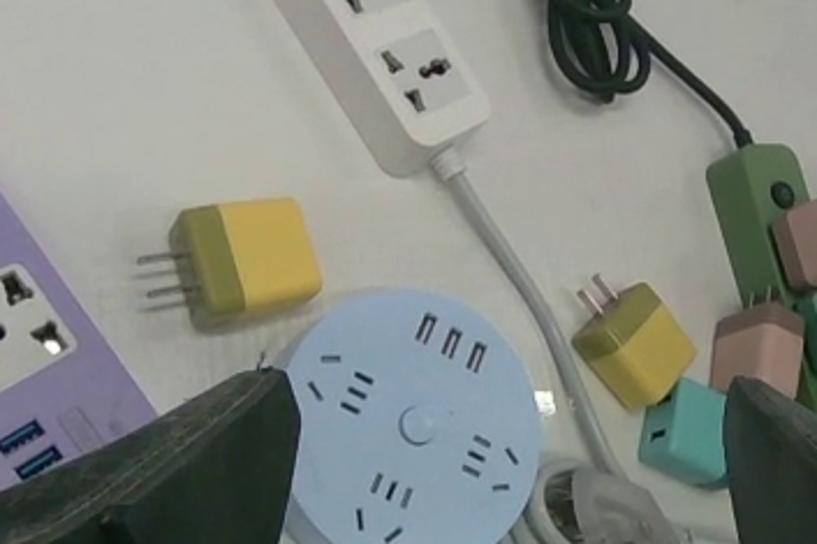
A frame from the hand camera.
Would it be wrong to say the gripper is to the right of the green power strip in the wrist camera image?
yes
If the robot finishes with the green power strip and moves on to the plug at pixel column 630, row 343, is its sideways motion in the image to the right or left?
left
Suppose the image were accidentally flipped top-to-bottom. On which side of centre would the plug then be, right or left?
right
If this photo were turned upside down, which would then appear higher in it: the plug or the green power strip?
the plug
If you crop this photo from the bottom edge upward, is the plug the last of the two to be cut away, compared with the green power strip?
no
